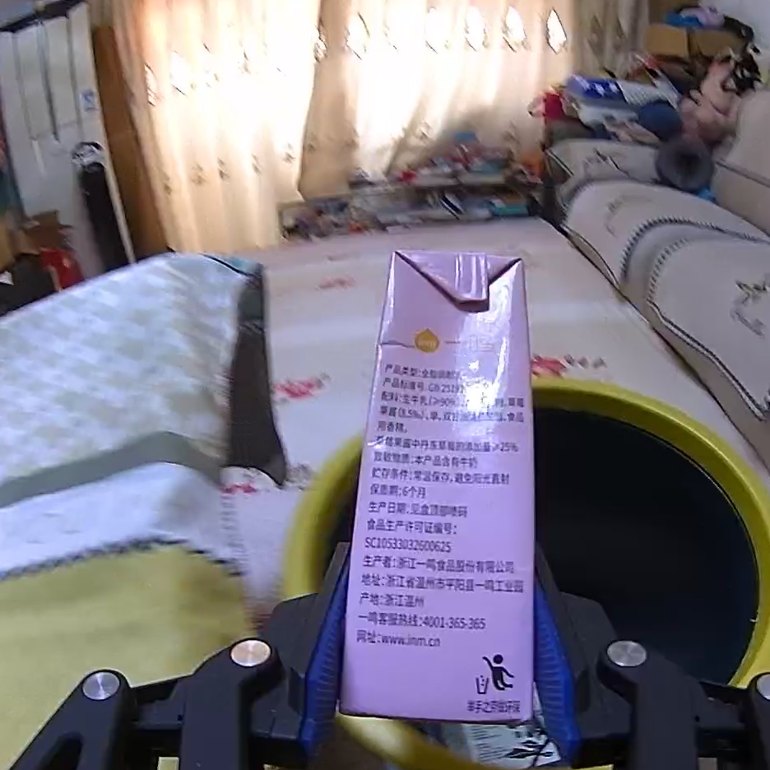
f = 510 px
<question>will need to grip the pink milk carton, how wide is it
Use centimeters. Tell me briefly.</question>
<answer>In reality, the pink milk carton is 3.9cm wide.</answer>
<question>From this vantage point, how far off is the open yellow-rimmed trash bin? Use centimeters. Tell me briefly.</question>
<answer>Measured from the camera, the open yellow-rimmed trash bin is 20.2cm away.</answer>
